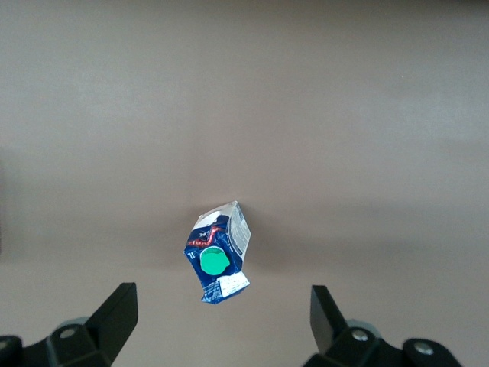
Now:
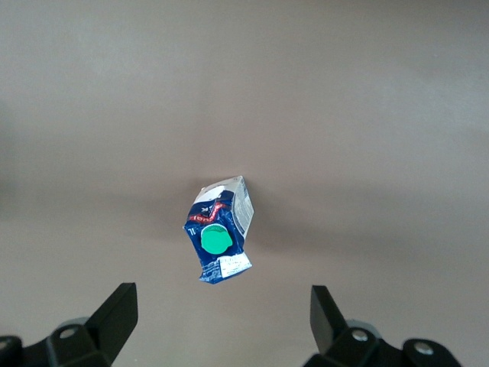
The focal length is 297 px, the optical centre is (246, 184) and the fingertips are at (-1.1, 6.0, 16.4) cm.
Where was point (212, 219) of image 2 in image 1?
[209, 242]
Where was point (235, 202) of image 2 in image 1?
[231, 226]
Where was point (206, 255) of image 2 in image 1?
[206, 277]
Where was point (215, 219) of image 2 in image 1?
[212, 241]
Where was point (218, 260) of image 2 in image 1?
[217, 280]
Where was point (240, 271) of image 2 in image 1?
[239, 289]
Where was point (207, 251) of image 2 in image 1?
[206, 272]
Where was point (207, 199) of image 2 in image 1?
[204, 224]
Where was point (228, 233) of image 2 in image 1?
[225, 254]
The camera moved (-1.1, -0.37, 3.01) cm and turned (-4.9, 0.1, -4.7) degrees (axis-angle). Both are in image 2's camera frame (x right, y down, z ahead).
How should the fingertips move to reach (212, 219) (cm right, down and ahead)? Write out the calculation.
Match in image 1: (209, 242)
Lens distortion: small
Corrected for the turn = (209, 242) rotated by (4.9, -0.1, 4.7) degrees = (205, 213)
Disparity in x = 205 - 212 = -7 px, too small to triangulate
Depth ≈ 34.8 cm
Right of the camera = (x - centre x) × depth / focal length = (212 - 246) × 34.8 / 297 = -4.0 cm
Down from the camera = (y - centre y) × depth / focal length = (219 - 184) × 34.8 / 297 = 4.1 cm
From the fingertips = (right, down, depth) - fingertips = (-4.0, 4.1, 34.8) - (-1.1, 6.0, 16.4) = (-2.9, -1.9, 18.4) cm
Would the fingertips close on that exact spot? no
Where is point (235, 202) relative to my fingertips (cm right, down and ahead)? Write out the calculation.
Match in image 1: (231, 226)
Lens distortion: small
Corrected for the turn = (231, 226) rotated by (4.9, -0.1, 4.7) degrees = (228, 199)
Disparity in x = 228 - 235 = -7 px, too small to triangulate
Depth ≈ 42.0 cm
Right of the camera = (x - centre x) × depth / focal length = (235 - 246) × 42.0 / 297 = -1.6 cm
Down from the camera = (y - centre y) × depth / focal length = (202 - 184) × 42.0 / 297 = 2.5 cm
From the fingertips = (right, down, depth) - fingertips = (-1.6, 2.5, 42.0) - (-1.1, 6.0, 16.4) = (-0.5, -3.5, 25.6) cm
Would the fingertips close on that exact spot? no
